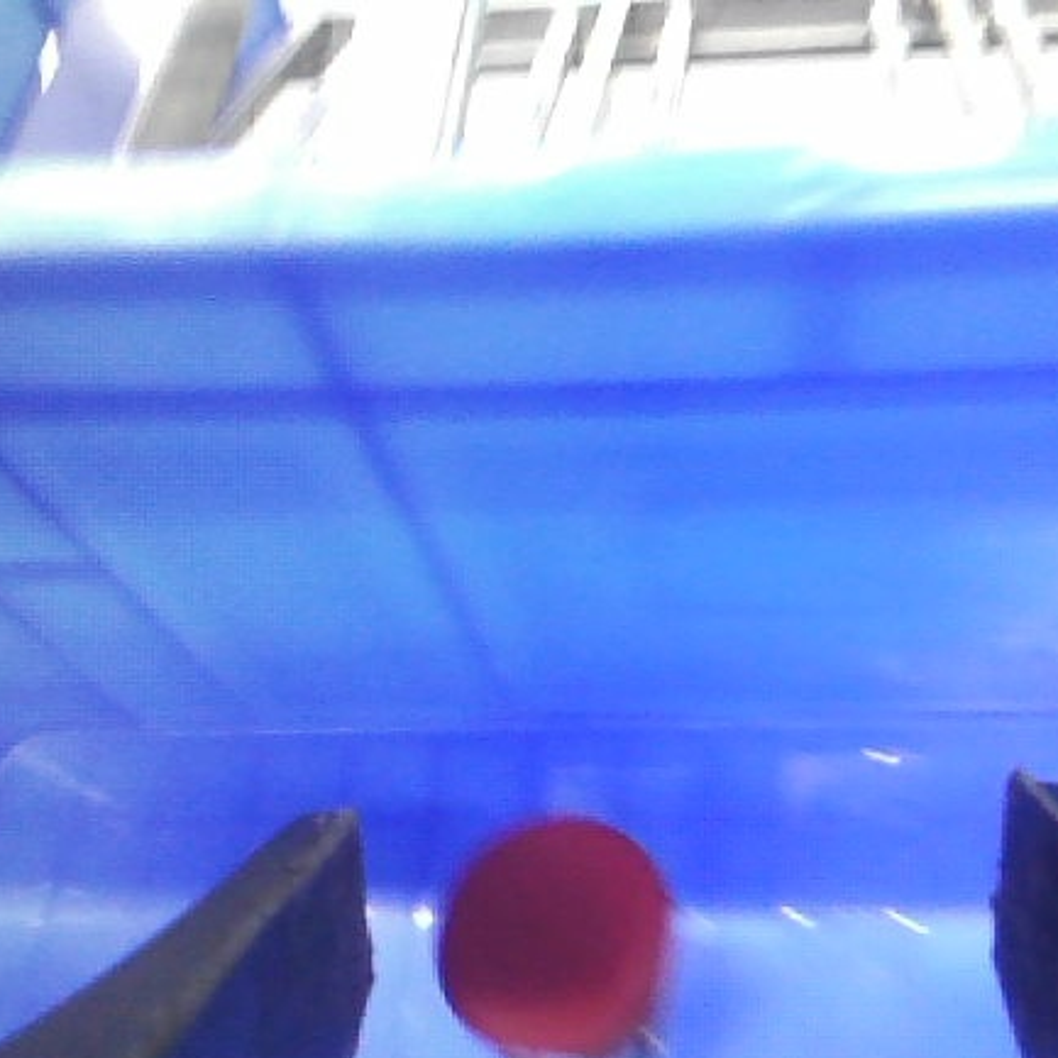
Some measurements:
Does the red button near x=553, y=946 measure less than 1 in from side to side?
no
